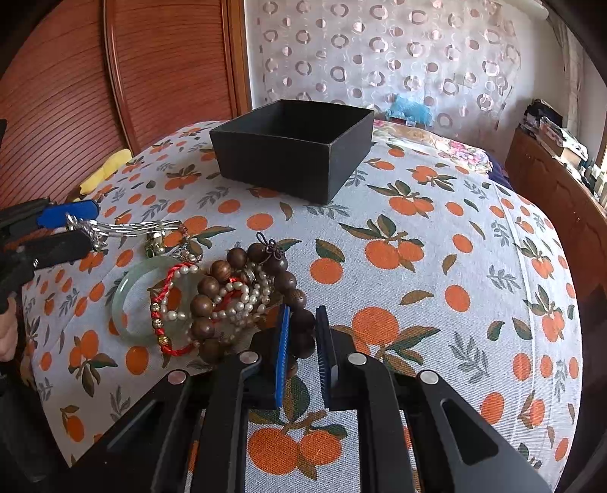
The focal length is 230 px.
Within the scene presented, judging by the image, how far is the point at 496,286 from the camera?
13.3 centimetres

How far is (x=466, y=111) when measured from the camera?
124.9 centimetres

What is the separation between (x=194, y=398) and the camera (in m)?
0.063

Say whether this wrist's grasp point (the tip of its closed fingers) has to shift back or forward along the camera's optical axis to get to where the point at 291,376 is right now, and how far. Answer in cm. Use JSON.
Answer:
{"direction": "back", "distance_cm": 2.0}

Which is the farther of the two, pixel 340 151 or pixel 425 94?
pixel 425 94

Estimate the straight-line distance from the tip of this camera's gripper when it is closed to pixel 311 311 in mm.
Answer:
7

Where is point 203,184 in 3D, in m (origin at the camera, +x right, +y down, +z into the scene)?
(-0.108, -0.078, 0.230)

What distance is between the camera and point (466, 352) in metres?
0.107

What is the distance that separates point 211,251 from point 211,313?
6.0cm

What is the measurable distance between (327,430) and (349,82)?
7.018ft

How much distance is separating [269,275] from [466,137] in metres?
2.104

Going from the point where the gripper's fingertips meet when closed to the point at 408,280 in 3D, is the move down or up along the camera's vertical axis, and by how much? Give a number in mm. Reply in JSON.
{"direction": "up", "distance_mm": 20}

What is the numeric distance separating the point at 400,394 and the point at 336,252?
109 millimetres

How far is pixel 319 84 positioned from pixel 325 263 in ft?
6.915

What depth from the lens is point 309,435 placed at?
0.089 m

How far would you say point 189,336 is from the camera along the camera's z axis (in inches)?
4.78

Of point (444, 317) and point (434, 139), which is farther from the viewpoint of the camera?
point (434, 139)

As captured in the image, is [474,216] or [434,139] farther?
[434,139]

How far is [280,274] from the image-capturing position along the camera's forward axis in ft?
0.450

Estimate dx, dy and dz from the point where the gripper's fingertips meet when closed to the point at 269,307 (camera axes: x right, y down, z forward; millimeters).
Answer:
(-21, -6, 5)

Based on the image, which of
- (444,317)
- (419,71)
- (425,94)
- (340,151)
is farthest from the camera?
(425,94)

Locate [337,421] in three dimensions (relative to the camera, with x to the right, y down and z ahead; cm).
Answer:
(1.7, 8.1, 9.3)

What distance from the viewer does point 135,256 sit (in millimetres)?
167

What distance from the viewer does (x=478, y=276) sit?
0.140 meters

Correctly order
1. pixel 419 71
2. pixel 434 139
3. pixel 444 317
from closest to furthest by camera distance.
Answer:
1. pixel 444 317
2. pixel 434 139
3. pixel 419 71

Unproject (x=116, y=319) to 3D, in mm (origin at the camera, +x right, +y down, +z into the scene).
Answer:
(-138, 47, 128)

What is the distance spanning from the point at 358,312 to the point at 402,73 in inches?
80.83
